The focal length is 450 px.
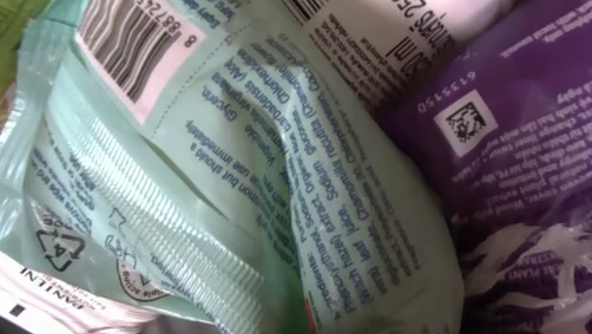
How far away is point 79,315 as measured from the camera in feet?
0.482

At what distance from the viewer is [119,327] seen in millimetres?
151

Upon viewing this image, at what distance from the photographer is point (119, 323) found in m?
0.147

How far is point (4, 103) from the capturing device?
10.2cm

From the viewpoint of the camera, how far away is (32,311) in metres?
0.153

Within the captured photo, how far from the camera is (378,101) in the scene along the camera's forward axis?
0.293 feet

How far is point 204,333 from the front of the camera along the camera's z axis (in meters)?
0.168

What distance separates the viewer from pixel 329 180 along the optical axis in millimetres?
66
